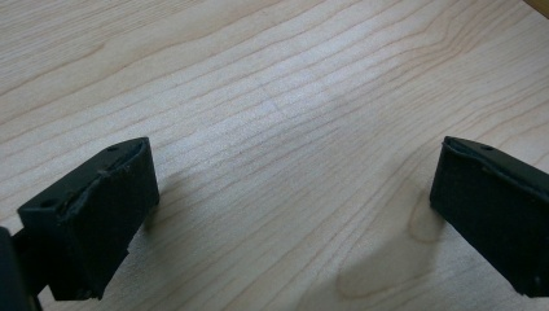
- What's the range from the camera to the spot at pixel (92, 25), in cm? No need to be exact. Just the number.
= 12
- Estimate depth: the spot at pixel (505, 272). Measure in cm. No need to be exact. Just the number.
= 6
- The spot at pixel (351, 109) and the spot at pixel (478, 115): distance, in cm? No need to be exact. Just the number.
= 5
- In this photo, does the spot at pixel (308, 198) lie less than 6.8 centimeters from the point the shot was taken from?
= No.
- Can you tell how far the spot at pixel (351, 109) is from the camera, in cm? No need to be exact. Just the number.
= 11
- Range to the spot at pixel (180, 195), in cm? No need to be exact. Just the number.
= 10
